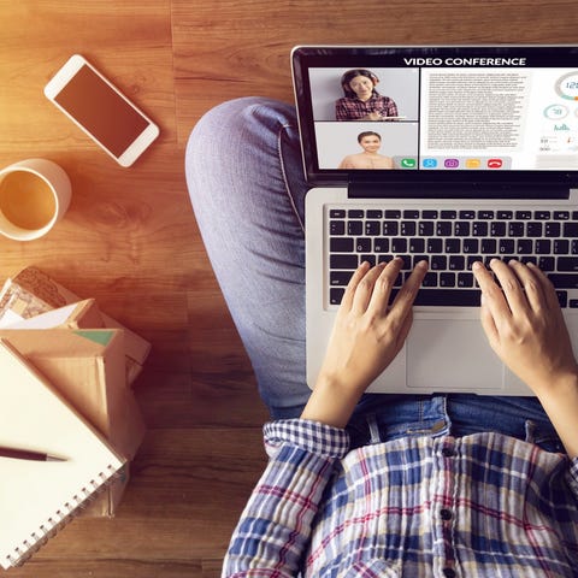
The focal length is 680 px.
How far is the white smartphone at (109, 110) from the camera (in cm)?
114.3
